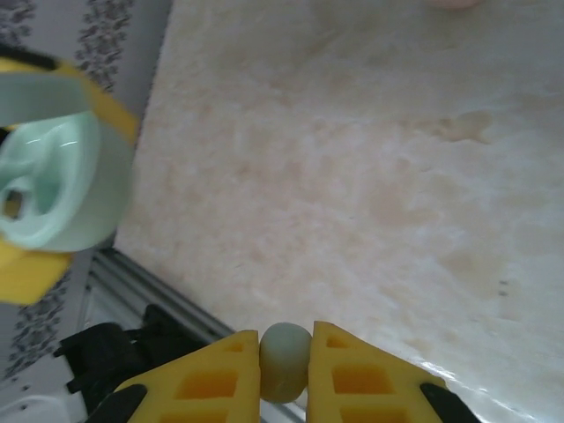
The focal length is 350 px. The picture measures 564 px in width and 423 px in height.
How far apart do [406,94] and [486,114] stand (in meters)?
0.073

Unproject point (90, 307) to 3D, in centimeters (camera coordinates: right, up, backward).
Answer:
(-36.7, -17.6, -65.8)

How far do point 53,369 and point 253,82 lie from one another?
15.60 inches

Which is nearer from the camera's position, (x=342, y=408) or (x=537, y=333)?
(x=342, y=408)

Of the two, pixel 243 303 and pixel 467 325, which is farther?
pixel 243 303

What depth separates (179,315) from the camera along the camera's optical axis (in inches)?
19.37

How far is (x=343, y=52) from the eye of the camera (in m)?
0.373

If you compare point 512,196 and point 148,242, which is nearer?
point 512,196

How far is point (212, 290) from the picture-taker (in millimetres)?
459

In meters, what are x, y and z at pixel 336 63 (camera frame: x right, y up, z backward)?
(0.059, 0.167, -0.378)

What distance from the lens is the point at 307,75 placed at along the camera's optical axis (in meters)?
0.399

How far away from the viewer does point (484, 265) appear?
0.274 m

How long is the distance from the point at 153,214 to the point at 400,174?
1.309 ft

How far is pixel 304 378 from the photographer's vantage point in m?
0.081

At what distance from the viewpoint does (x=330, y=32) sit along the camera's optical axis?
0.387 meters

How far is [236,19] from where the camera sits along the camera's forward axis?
0.486 meters

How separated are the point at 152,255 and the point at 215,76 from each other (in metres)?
0.291

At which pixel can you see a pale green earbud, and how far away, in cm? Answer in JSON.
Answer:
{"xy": [284, 361], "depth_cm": 8.1}
